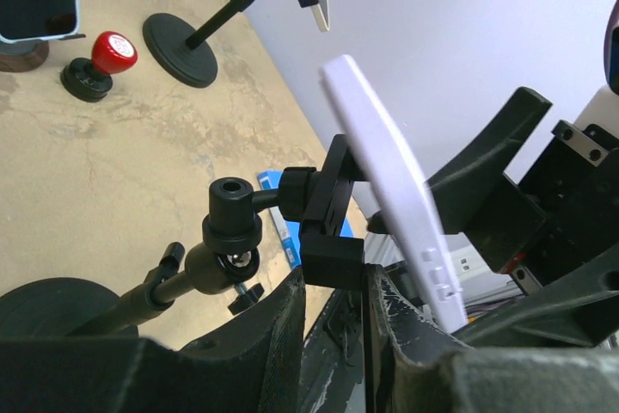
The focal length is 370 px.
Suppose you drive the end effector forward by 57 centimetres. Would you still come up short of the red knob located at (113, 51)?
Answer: no
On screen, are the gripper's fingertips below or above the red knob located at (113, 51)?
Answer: The gripper's fingertips appear below the red knob located at (113, 51) in the picture.
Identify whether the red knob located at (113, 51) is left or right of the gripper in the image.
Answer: The side of the gripper that the red knob located at (113, 51) is on is the left.
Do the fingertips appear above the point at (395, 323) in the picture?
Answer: Yes.
